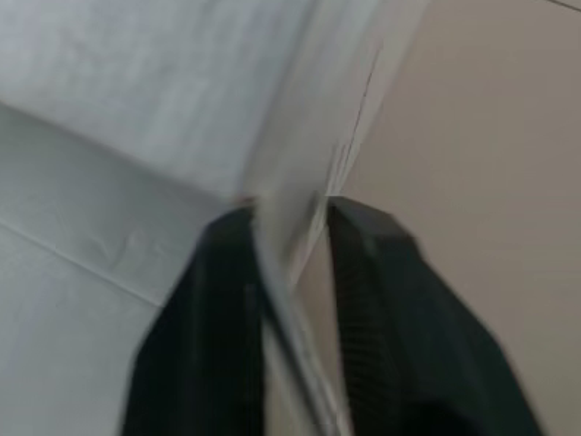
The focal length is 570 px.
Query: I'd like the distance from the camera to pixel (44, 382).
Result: approx. 12.9 cm
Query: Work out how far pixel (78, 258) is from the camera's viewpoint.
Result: approx. 14.4 cm
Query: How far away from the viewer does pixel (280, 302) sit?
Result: approx. 8.1 cm
